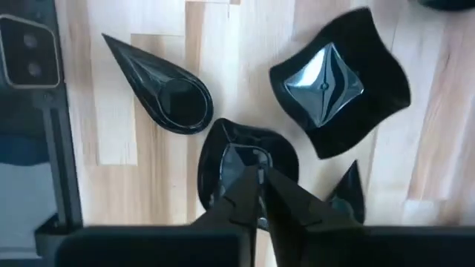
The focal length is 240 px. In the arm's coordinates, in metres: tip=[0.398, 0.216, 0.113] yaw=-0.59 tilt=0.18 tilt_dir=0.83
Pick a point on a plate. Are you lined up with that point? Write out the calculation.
Plate: pixel (249, 159)
Going straight down, the gripper lands at: (249, 140)
Gap right in the picture ≈ -0.001 m
Gap up in the picture ≈ -0.015 m
Picture right, in the arm's axes = (cos(yaw), sin(yaw)) = (cos(-0.59), sin(-0.59)) = (0.831, -0.556)
Picture up, in the arm's axes = (-sin(yaw), cos(yaw)) = (0.556, 0.831)
Move = gap right · picture right + gap up · picture up = -0.001 · (0.831, -0.556) + (-0.015) · (0.556, 0.831) = (-0.009, -0.012) m
Goal = tip + move = (0.398, 0.216) + (-0.009, -0.012) = (0.389, 0.204) m
Distance to move = √((-0.009)² + (-0.012)²) = 0.015 m
Lined up (within 0.02 m)? 0.015 < 0.02, so yes
